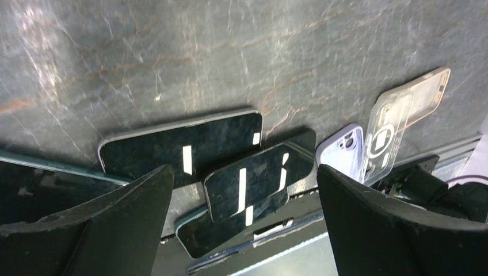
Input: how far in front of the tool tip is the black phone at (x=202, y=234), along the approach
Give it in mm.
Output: Looks like 17 mm.
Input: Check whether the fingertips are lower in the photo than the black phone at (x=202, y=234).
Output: No.
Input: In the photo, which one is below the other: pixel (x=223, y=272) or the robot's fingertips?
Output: In the photo, pixel (x=223, y=272) is below the robot's fingertips.
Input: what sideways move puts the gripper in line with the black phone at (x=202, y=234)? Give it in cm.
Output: Approximately 5.1 cm left.
